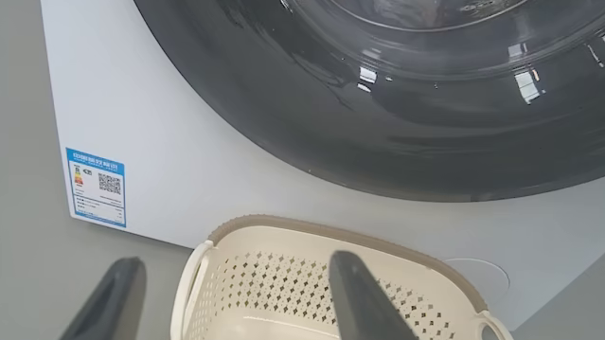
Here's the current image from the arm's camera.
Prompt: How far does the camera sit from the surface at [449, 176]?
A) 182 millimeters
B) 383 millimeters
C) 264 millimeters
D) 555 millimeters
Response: B

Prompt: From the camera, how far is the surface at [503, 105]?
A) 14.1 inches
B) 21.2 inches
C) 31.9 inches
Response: A

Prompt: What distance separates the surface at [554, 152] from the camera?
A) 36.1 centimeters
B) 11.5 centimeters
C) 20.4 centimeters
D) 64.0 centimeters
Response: A

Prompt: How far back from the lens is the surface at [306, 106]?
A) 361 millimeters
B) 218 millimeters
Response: A

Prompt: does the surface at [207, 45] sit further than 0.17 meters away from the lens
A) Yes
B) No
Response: A

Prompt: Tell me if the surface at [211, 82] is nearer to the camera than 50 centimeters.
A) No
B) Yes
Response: B

